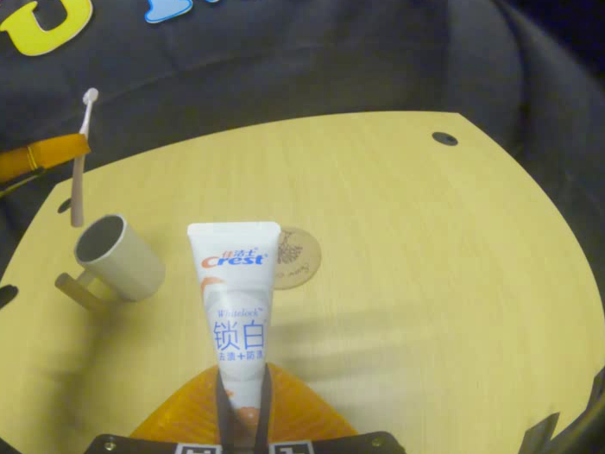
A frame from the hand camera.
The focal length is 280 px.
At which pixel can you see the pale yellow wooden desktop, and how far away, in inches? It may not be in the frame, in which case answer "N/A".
column 422, row 285, 11.5 inches
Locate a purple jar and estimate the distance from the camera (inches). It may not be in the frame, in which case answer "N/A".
N/A
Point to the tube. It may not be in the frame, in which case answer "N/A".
column 241, row 311
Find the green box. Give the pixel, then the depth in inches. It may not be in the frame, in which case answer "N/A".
N/A
